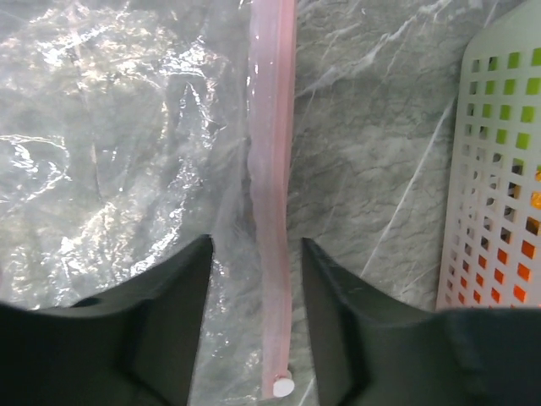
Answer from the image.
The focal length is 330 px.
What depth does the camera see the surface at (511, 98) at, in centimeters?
Roughly 13.7 cm

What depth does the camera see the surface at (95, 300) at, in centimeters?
Roughly 7.5 cm

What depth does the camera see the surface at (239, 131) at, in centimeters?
Roughly 16.8 cm

